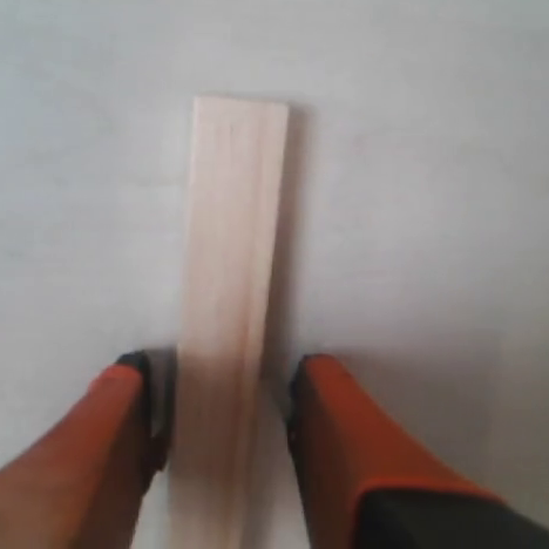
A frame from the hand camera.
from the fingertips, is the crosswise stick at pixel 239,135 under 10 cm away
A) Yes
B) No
A)
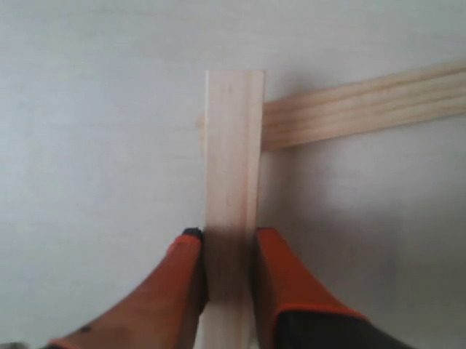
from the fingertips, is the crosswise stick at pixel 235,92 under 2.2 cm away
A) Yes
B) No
B)
